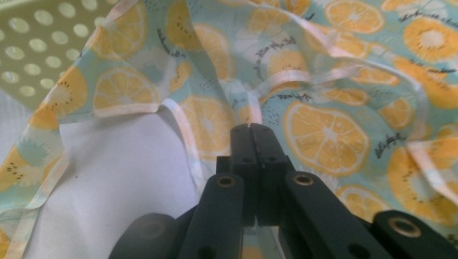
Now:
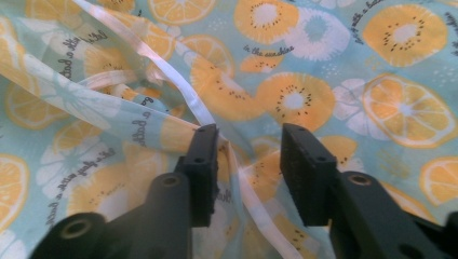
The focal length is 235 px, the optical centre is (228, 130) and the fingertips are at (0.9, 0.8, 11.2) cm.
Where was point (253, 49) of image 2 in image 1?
[417, 63]
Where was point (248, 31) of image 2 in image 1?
[415, 49]
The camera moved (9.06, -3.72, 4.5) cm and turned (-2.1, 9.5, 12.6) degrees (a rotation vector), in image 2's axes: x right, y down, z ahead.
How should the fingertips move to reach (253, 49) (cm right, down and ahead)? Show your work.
Match in image 1: (417, 63)
Lens distortion: small
With the camera's turn undone = (417, 63) rotated by (2.1, -9.5, -12.6) degrees = (345, 29)
Shift in x = 345 - 253 = 92 px
Pixels from centre = 345 - 228 = 117 px
Depth = (focal length * move right - pixels from centre * move ahead) / shift = (235 * 9.06 - 117 * 4.5) / 92 = (2129.1 - 526.5) / 92 = 1602.6 / 92 = 17.4 cm
Right of the camera = (x - centre x) * depth / focal length = (253 - 228) * 17.4 / 235 = 1.9 cm
Down from the camera = (y - centre y) * depth / focal length = (49 - 130) * 17.4 / 235 = -6.0 cm
Offset = (right, down, depth) - fingertips = (1.9, -6.0, 17.4) - (0.9, 0.8, 11.2) = (1.0, -6.8, 6.2) cm
Is that point where the fingertips would close? no
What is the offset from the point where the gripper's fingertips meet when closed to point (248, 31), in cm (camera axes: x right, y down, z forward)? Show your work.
Match in image 1: (415, 49)
Lens distortion: small
With the camera's turn undone = (415, 49) rotated by (2.1, -9.5, -12.6) degrees = (341, 16)
Shift in x = 341 - 248 = 93 px
Pixels from centre = 341 - 228 = 113 px
Depth = (focal length * move right - pixels from centre * move ahead) / shift = (235 * 9.06 - 113 * 4.5) / 93 = (2129.1 - 508.5) / 93 = 1620.6 / 93 = 17.4 cm
Right of the camera = (x - centre x) * depth / focal length = (248 - 228) * 17.4 / 235 = 1.5 cm
Down from the camera = (y - centre y) * depth / focal length = (31 - 130) * 17.4 / 235 = -7.3 cm
Offset = (right, down, depth) - fingertips = (1.5, -7.3, 17.4) - (0.9, 0.8, 11.2) = (0.6, -8.1, 6.2) cm
Is that point where the fingertips would close? no
